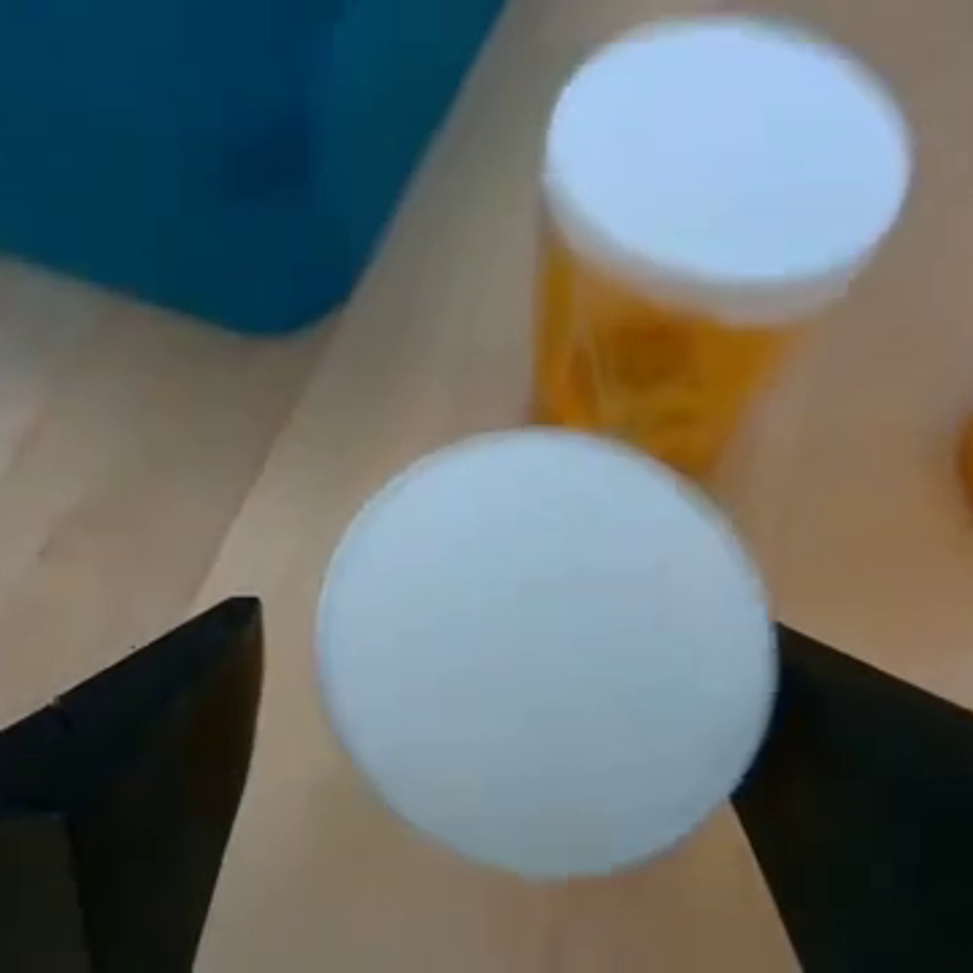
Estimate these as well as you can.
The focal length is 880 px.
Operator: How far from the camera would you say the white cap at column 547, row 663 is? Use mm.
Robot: Approximately 85 millimetres
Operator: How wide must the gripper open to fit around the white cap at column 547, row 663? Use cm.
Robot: Approximately 4.4 centimetres
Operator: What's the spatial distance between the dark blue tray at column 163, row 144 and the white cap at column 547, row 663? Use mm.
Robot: Approximately 92 millimetres
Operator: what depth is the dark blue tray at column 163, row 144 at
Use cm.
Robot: Approximately 12.6 centimetres
